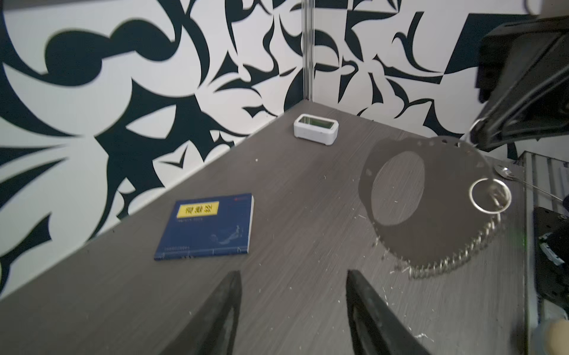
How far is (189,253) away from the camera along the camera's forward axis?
39.4 cm

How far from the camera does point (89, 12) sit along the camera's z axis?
346 millimetres

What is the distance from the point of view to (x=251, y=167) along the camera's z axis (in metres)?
0.579

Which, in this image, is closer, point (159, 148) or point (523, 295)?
point (523, 295)

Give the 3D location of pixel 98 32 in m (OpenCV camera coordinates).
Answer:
(-0.354, -0.234, 0.362)

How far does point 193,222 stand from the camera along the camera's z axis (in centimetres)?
43.8

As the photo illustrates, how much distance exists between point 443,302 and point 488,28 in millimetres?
592

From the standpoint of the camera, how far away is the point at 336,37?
28.23 inches

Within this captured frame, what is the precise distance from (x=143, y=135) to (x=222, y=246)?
12.61 inches

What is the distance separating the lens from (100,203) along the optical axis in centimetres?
45.6

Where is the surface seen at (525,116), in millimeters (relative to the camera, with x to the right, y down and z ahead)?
(173, -37, 147)

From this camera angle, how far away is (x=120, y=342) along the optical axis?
0.309m

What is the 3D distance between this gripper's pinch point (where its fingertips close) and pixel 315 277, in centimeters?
29.8

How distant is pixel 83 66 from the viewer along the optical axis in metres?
0.363

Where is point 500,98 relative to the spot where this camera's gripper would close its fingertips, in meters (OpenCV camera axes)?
(0.141, -0.095, 0.039)

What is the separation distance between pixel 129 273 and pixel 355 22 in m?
0.871

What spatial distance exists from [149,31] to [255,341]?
58.1 cm

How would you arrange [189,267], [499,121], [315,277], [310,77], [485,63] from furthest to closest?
1. [310,77]
2. [189,267]
3. [315,277]
4. [485,63]
5. [499,121]

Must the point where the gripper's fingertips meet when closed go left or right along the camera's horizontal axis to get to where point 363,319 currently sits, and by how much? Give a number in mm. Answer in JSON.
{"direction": "right", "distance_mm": 27}

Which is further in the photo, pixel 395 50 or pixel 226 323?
pixel 395 50

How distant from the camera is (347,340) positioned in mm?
294

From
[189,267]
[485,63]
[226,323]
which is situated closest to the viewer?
[226,323]

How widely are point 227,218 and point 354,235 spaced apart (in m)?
0.275

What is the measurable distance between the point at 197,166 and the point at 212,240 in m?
0.284

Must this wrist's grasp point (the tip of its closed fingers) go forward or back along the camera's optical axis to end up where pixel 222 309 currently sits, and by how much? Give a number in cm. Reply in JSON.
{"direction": "back", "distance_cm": 2.1}

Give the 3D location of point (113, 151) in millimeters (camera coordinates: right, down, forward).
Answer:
(-399, -38, 443)
